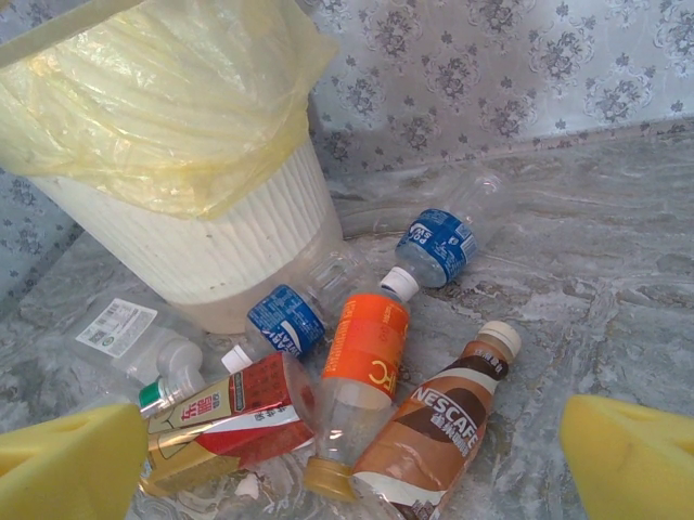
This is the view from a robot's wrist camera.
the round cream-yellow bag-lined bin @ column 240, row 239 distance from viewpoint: 37.0 centimetres
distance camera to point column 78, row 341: 45.2 centimetres
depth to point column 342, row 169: 63.1 centimetres
